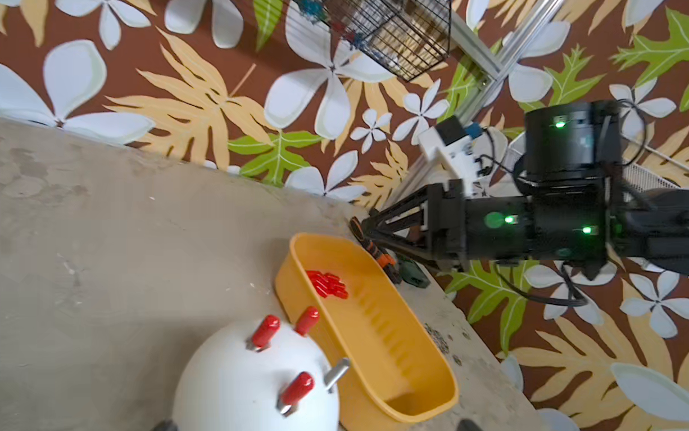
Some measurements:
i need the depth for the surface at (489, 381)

approximately 63.8 cm

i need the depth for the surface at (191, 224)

approximately 47.4 cm

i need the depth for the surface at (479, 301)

approximately 83.7 cm

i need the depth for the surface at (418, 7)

approximately 63.7 cm

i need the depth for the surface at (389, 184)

approximately 95.4 cm

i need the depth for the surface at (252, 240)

approximately 52.9 cm

